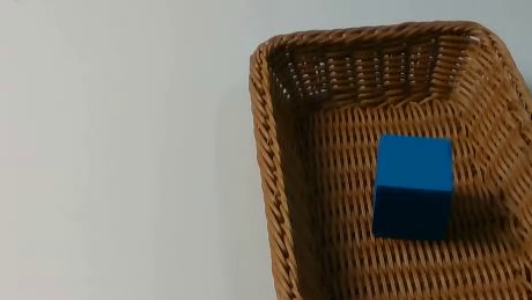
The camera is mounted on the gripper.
Exceeds 9 centimetres in width: the blue cube? (yes/no)
No
